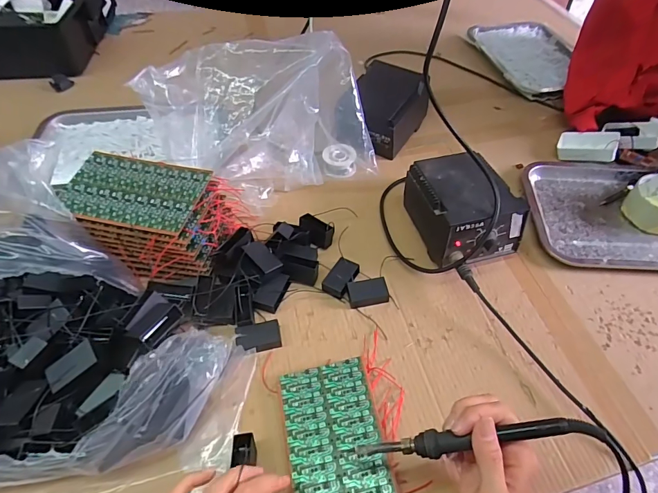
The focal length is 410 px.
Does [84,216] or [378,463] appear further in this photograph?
[84,216]

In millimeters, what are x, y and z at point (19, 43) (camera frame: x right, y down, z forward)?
(-576, -383, 838)

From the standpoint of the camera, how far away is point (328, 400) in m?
0.429

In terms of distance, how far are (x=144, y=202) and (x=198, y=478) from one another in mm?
302

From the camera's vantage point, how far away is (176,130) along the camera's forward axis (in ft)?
2.023

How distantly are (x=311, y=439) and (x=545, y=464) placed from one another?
0.231 metres

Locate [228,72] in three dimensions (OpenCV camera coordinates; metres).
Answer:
(-0.140, -0.249, 0.603)

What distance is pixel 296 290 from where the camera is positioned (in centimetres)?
53.3

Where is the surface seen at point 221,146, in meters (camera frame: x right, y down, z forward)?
(-0.148, -0.140, 0.592)

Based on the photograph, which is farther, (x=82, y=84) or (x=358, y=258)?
(x=82, y=84)

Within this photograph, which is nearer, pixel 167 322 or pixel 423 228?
pixel 167 322

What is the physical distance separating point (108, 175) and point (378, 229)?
343mm

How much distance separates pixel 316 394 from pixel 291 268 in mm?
169

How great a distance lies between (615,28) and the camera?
667mm

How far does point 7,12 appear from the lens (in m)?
0.925

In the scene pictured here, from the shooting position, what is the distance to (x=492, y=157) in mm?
706

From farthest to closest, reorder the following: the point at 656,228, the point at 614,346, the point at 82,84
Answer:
the point at 82,84
the point at 656,228
the point at 614,346

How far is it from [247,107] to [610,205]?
0.560m

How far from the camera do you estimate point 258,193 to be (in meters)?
0.612

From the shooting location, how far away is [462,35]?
97.0cm

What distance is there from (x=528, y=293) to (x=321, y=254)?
0.279 m

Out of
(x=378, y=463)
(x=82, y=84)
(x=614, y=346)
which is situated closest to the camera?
(x=378, y=463)

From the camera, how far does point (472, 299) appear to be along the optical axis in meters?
0.504
